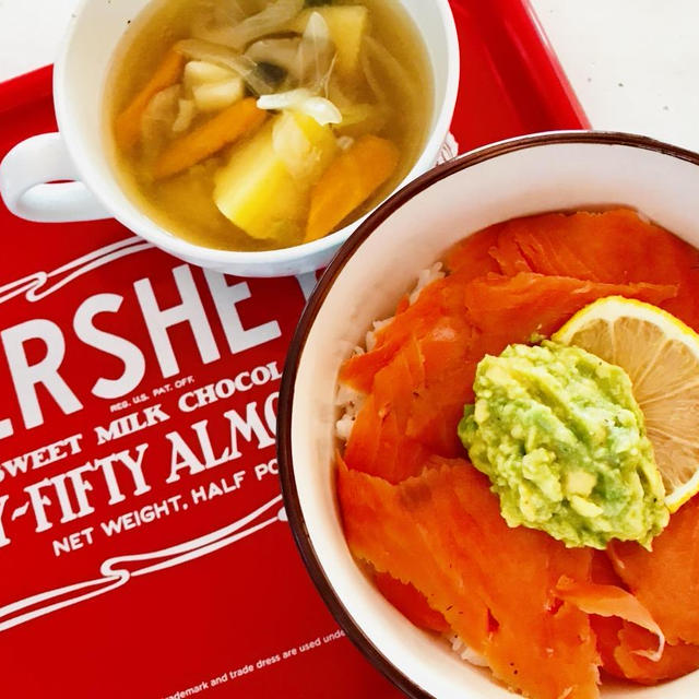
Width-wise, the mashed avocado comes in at 43 mm.
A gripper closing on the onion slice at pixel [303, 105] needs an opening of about 7 mm.
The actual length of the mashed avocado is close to 62 mm.
